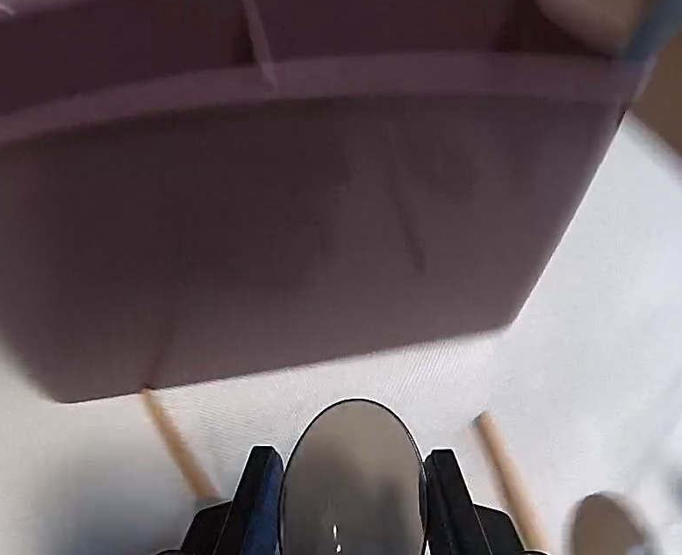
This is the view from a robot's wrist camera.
> How far is the spot at pixel column 145, row 508 from me, looking through this camera?
13.9 cm.
> depth check: the spot at pixel column 311, row 9 vs the spot at pixel column 284, row 111, which is farther
The spot at pixel column 311, row 9.
> Would you say the spot at pixel column 233, row 468 lies more than 33 cm from where the camera is? (Y/N)
N.
> What's the distance from my viewpoint to the spot at pixel column 253, row 306?
14.3 cm.
> Checking: how far is the spot at pixel column 657, row 127 from my camera right now?
52.3 cm.
